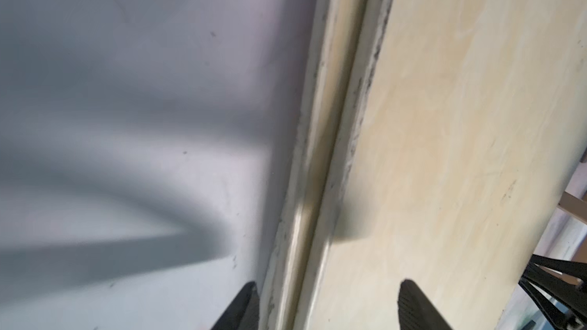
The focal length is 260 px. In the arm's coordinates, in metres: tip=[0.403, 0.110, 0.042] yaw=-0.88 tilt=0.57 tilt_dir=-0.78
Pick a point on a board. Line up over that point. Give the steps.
Board: at (490, 89)
Where the gripper would land: (318, 268)
Offset right in the image ~ 0.101 m
Offset up in the image ~ 0.051 m
Image right, in the arm's axes = (cos(yaw), sin(yaw)) = (cos(-0.88), sin(-0.88)) = (0.637, -0.771)
Image up, in the arm's axes = (-sin(yaw), cos(yaw)) = (0.771, 0.637)
Move = offset right * image right + offset up * image up = 0.101 * (0.637, -0.771) + 0.051 * (0.771, 0.637) = (0.104, -0.045) m
New position = tip + move = (0.403, 0.110) + (0.104, -0.045) = (0.507, 0.065) m
Distance to move = sqrt(0.104**2 + (-0.045)**2) = 0.113 m
Lined up already (within 0.02 m)? 0.113 >= 0.02, so no
